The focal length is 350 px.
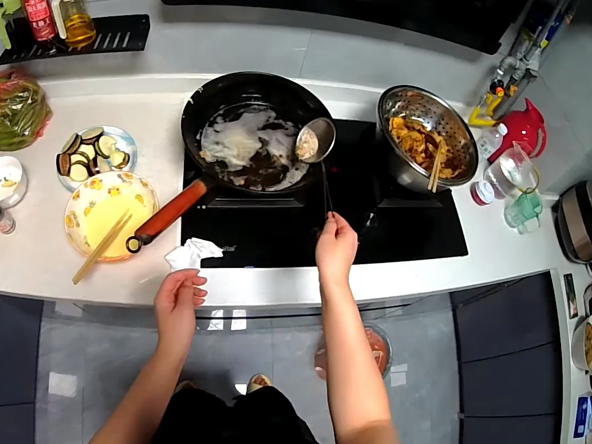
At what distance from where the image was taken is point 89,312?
128.3cm

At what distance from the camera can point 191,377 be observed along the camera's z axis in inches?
50.70

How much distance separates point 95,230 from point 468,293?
1.597m

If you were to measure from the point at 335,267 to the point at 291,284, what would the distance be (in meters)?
0.275

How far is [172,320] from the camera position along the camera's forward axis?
0.423 m

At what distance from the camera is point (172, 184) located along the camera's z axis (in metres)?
0.775

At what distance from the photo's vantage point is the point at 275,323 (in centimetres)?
146.6

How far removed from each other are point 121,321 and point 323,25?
1383 millimetres

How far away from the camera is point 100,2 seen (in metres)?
0.595

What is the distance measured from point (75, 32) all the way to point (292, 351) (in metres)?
1.404

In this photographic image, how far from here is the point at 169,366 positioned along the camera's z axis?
0.410 m

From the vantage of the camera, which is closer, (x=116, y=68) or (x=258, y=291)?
(x=258, y=291)

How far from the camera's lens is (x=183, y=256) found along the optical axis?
2.260ft

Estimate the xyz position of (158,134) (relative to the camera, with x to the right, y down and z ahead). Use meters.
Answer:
(-0.346, -0.227, 0.819)

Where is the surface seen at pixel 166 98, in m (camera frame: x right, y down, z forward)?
(-0.349, -0.344, 0.870)

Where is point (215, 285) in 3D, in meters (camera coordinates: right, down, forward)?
(-0.160, 0.130, 0.686)

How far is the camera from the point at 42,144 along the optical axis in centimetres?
73.9

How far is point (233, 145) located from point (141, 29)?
14.71 inches

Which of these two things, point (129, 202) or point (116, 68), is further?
point (116, 68)

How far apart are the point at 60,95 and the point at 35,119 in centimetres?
13.0
